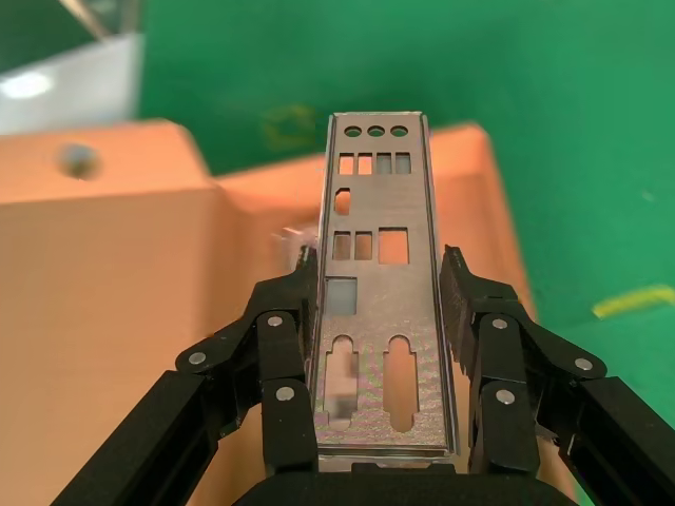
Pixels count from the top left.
the box at pixel column 70, row 317 → the point at column 59, row 305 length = 1.2 cm
the box at pixel column 70, row 317 camera distance = 28.2 cm
camera-to-plate at pixel column 375, row 211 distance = 18.4 cm
camera-to-point at column 89, row 335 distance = 27.6 cm
depth reading for the point at column 614, row 103 = 30.5 cm
the point at column 115, row 92 z distance from camera = 62.8 cm
more distant of the point at column 487, row 90 / the point at column 59, row 305 = The point at column 487, row 90
